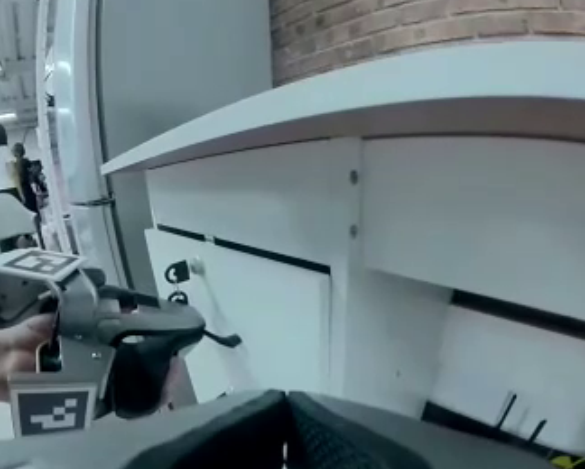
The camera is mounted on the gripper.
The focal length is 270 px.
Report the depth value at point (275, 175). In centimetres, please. around 18.9 centimetres
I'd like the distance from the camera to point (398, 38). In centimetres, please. around 57.6 centimetres
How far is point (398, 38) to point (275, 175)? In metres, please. around 0.643 metres
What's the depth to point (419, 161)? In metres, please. around 0.128 metres
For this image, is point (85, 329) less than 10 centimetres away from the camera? no
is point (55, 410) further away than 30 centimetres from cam no
